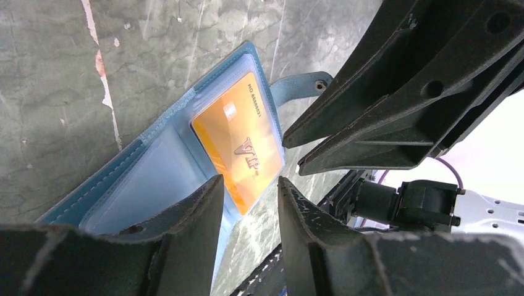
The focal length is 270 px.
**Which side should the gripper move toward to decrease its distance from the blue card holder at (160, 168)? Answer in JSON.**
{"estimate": "left"}

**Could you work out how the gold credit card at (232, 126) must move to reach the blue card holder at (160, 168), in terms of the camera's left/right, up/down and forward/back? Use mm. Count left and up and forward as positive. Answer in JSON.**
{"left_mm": 34, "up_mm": -24, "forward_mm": -27}

